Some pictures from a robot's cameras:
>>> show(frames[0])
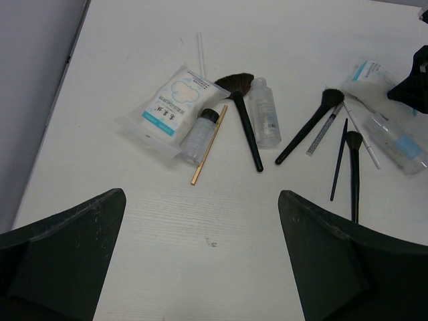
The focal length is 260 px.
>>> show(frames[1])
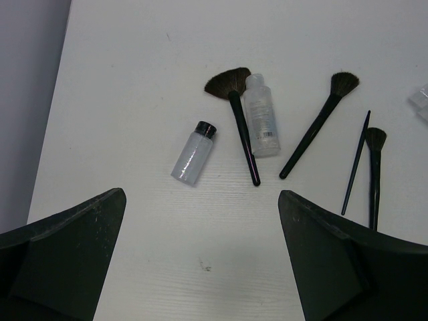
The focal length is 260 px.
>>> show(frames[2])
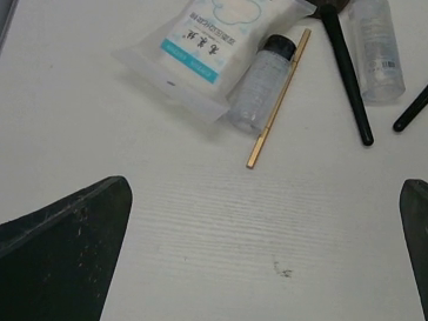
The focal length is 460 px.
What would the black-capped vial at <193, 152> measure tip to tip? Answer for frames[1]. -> Approximately 91 mm.
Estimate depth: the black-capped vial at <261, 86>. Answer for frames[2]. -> Maybe 400 mm.
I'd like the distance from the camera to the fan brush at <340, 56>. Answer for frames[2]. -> The depth is 437 mm.
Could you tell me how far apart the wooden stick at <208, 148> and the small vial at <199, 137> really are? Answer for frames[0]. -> Roughly 27 mm.
